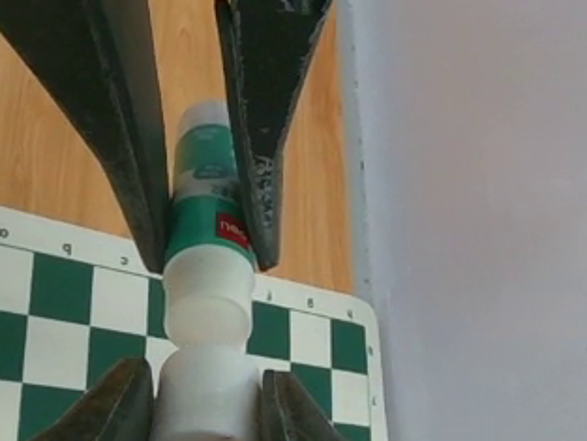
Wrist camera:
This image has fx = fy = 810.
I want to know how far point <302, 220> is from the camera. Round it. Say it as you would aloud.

fifty-nine centimetres

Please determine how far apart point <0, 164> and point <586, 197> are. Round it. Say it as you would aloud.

thirty-five centimetres

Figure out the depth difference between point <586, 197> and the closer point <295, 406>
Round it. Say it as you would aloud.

thirty-nine centimetres

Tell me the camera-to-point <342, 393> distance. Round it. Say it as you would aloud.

fifty-six centimetres

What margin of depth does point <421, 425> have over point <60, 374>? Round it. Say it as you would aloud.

fourteen centimetres

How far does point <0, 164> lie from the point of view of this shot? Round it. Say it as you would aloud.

forty-four centimetres

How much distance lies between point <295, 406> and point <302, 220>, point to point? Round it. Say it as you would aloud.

forty-seven centimetres

